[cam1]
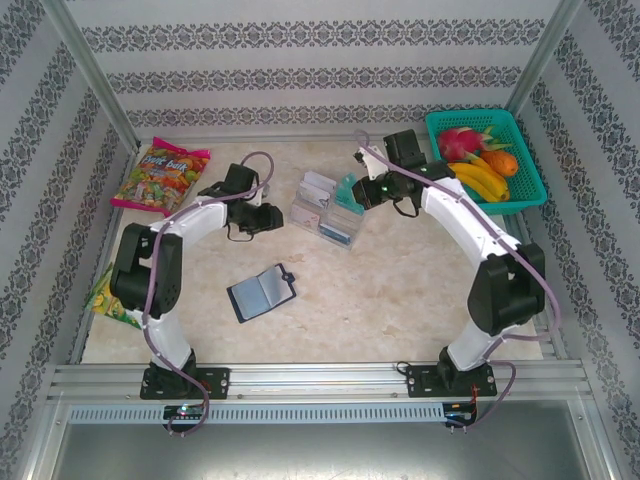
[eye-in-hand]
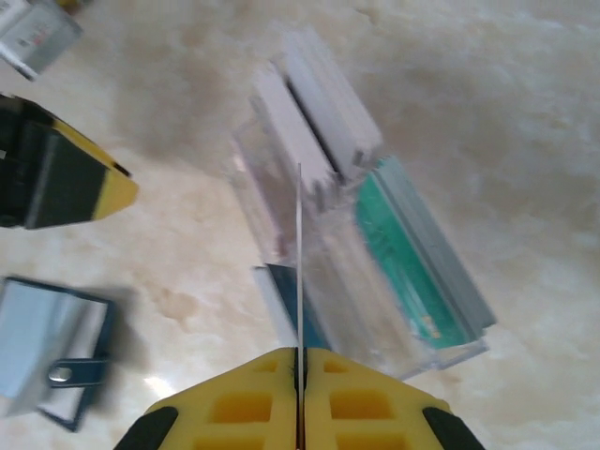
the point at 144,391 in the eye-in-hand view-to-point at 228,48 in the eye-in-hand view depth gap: 6.1 cm
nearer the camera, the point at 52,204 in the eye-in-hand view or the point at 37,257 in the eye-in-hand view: the point at 52,204 in the eye-in-hand view
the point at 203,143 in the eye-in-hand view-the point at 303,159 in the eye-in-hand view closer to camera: the point at 303,159 in the eye-in-hand view
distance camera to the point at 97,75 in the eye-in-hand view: 40.6 cm
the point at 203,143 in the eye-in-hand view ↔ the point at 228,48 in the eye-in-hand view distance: 10.3 cm
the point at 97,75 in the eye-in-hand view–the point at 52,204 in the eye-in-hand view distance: 25.5 cm
